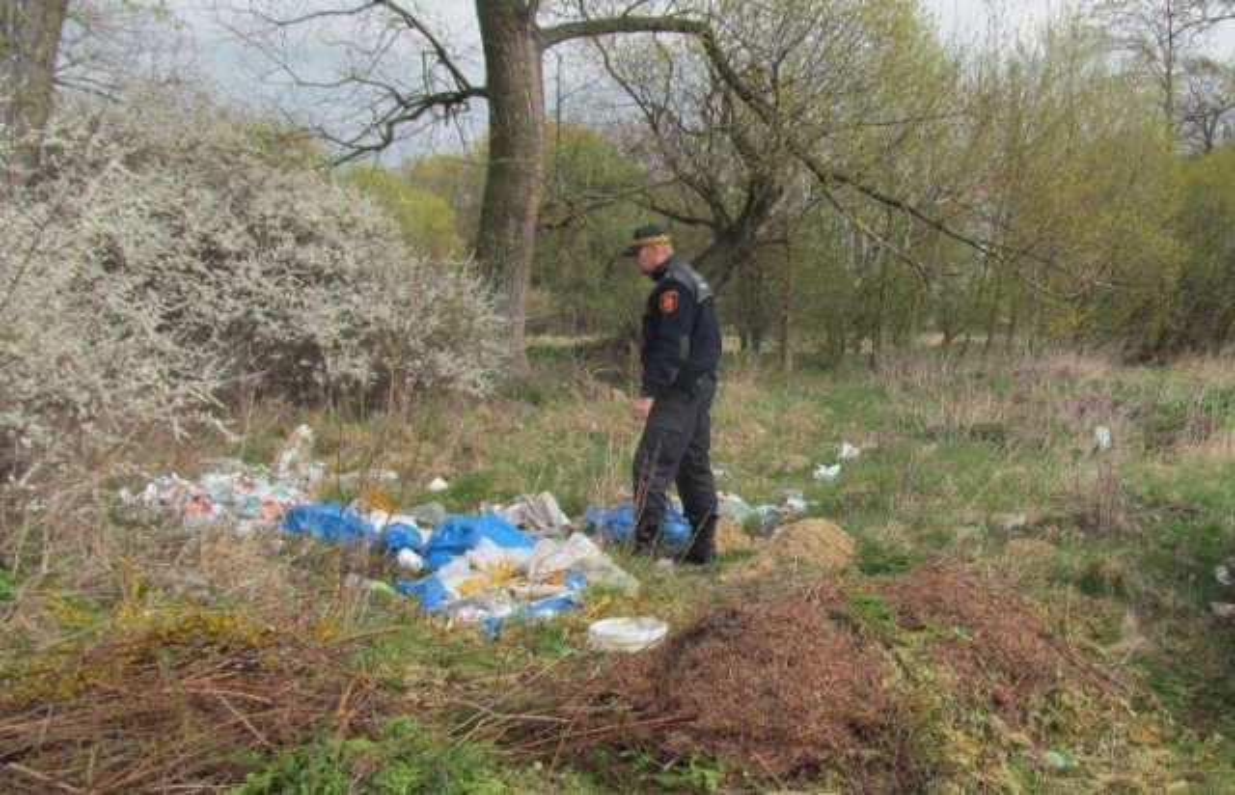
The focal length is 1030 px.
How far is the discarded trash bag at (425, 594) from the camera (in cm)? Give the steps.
Opposite edges: (401, 581), (443, 611)
True size ≈ 26.1 cm
Size in the image = √((443 − 401)² + (611 − 581)²) = 52 px
Distance from the camera = focal length × true size ÷ size in the image = 1030 × 26.1 ÷ 52 = 517.0 cm
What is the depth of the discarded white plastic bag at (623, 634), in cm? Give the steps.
Opposite edges: (586, 634), (668, 633)
True size ≈ 35.9 cm
Size in the image = √((668 − 586)² + (634 − 633)²) = 82 px
Distance from the camera = focal length × true size ÷ size in the image = 1030 × 35.9 ÷ 82 = 450.9 cm
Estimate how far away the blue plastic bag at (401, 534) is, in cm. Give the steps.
Opposite edges: (379, 537), (424, 537)
True size ≈ 25.9 cm
Size in the image = 424 − 379 = 45 px
Distance from the camera = focal length × true size ÷ size in the image = 1030 × 25.9 ÷ 45 = 592.8 cm
